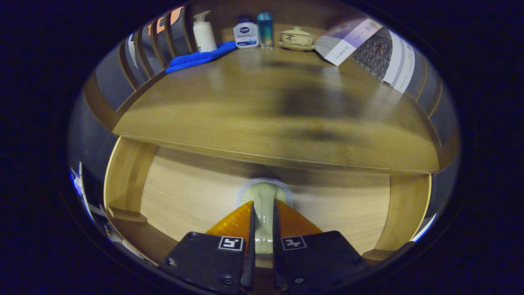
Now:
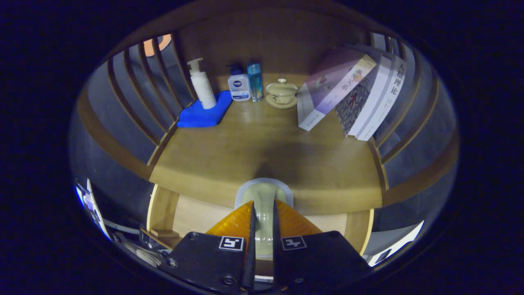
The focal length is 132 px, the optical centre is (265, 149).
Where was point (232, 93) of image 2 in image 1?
[237, 40]
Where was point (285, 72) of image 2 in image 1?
[299, 23]
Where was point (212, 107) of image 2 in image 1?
[211, 51]
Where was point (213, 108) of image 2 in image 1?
[212, 51]
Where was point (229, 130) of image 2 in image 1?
[229, 62]
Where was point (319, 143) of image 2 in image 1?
[354, 79]
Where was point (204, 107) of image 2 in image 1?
[202, 51]
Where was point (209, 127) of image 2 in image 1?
[203, 65]
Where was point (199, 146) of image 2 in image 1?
[183, 80]
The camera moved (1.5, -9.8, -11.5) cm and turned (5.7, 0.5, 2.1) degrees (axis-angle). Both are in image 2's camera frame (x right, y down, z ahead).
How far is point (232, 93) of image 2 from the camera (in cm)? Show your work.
Same point in image 1: (237, 40)
Lens distortion: too large to triangulate
Estimated depth ≈ 34.6 cm
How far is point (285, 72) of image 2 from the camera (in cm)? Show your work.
Same point in image 1: (299, 23)
Lens distortion: too large to triangulate
Estimated depth ≈ 29.7 cm
